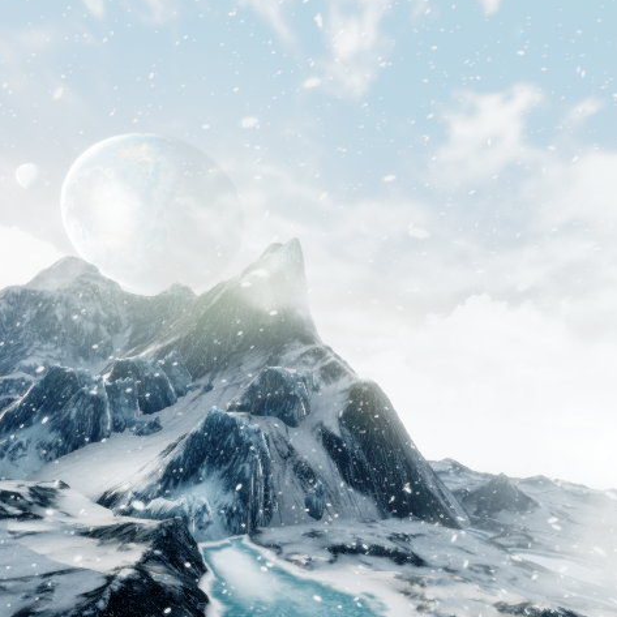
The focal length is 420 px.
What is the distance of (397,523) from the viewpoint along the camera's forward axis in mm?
27745

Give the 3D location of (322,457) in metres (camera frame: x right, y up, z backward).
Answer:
(1.14, -10.91, -30.40)

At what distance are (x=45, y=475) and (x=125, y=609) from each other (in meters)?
19.5

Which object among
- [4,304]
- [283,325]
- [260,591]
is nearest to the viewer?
[260,591]

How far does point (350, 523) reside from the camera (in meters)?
25.1

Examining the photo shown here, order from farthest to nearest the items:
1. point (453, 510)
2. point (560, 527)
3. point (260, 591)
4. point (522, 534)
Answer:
point (560, 527)
point (453, 510)
point (522, 534)
point (260, 591)

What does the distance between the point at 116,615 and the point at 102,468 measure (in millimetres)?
19242

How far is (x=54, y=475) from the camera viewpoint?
2613 cm

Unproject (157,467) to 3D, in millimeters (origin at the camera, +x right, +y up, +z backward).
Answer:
(-8583, -9209, -24574)

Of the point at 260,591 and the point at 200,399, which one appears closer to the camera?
the point at 260,591

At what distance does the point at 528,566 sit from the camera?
21324mm

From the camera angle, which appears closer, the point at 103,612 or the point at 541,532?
the point at 103,612

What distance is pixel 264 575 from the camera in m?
16.8

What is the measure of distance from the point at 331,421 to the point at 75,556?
71.6 feet

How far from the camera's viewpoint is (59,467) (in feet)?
88.7

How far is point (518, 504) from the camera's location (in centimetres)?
3862

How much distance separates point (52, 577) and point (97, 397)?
22.8 m

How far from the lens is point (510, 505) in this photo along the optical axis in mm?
38631

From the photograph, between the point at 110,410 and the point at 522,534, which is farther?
the point at 110,410

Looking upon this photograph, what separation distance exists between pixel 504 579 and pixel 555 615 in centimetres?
556

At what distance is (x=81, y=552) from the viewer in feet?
48.9

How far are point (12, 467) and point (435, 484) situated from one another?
98.0 feet

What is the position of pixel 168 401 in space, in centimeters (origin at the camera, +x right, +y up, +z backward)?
(-1284, -875, -3976)
